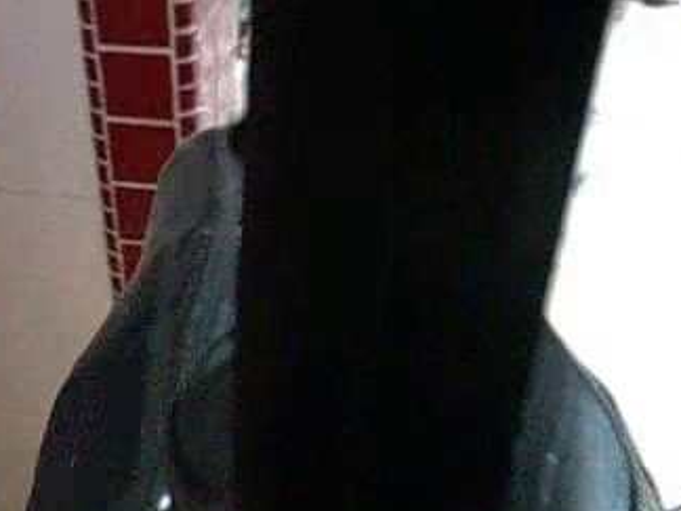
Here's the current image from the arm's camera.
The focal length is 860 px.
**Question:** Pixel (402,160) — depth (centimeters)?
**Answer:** It's 6.1cm away.

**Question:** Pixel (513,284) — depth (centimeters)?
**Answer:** It's 6.4cm away.

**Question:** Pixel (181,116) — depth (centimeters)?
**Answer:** It's 54.0cm away.

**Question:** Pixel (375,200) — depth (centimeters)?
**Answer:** It's 6.1cm away.

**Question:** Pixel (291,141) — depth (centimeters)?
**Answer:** It's 6.1cm away.

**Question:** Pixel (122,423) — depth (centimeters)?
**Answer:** It's 6.8cm away.

